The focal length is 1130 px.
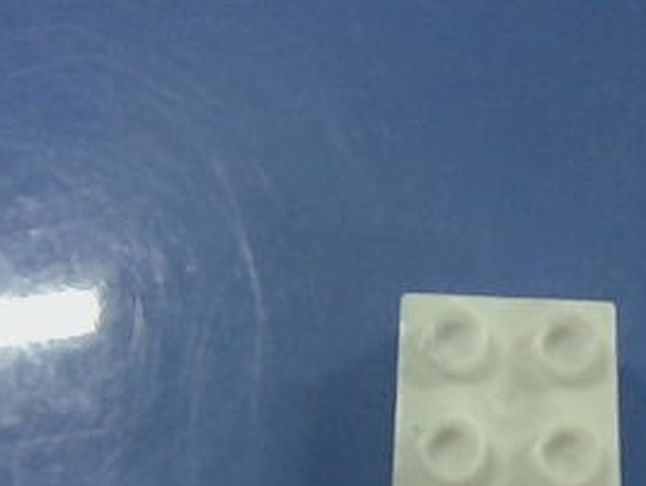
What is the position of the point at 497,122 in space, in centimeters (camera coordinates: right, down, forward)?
(3.1, -2.1, 19.7)

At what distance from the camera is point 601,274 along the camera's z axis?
0.18m

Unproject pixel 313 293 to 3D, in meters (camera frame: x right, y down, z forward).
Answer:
(-0.002, 0.008, 0.186)

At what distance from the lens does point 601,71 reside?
20.1cm

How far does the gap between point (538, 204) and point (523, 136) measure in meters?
0.01

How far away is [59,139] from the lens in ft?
0.65

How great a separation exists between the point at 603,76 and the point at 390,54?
0.04m

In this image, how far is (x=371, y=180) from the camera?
19.4 centimetres

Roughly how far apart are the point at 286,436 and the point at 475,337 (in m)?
0.04

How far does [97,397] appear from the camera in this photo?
0.592 feet

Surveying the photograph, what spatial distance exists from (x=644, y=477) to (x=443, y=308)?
44mm

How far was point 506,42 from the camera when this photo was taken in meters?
0.20

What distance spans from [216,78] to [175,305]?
0.04m

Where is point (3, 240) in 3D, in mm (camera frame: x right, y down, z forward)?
(-52, 0, 192)

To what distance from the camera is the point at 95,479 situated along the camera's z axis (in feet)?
0.57

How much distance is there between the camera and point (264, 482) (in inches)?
6.85

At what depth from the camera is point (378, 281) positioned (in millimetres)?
186
